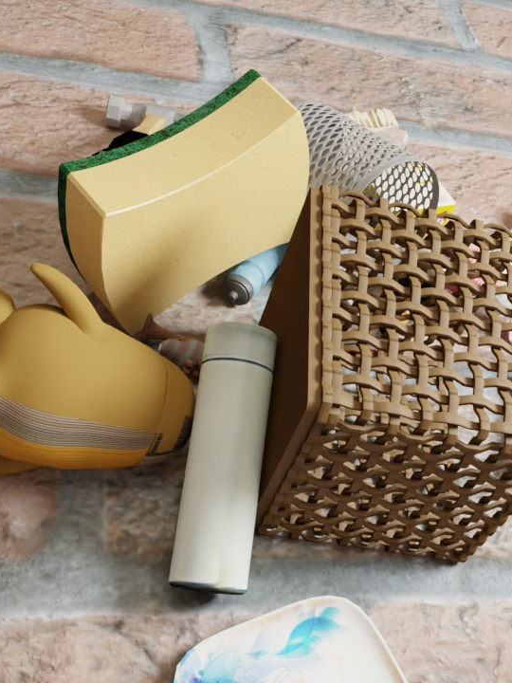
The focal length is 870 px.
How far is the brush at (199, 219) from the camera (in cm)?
88.1
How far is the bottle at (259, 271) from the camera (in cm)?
100.4
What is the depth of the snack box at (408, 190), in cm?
114.9
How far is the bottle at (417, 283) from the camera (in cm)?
104.5
